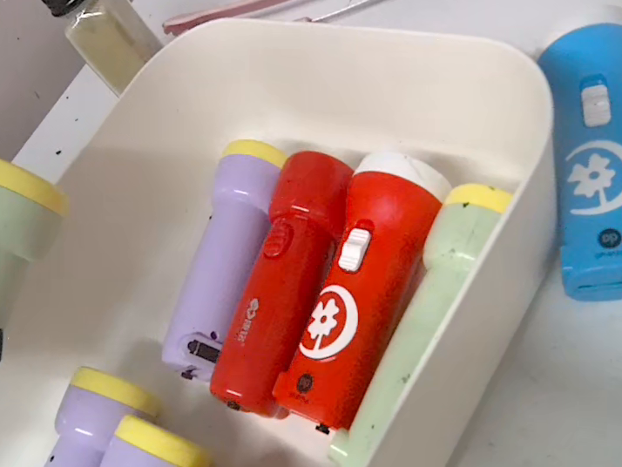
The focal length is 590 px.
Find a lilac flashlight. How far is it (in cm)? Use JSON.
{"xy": [250, 166], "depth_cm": 31.2}
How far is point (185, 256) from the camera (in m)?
0.37
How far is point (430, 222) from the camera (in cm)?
25.9
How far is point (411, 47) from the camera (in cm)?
25.7
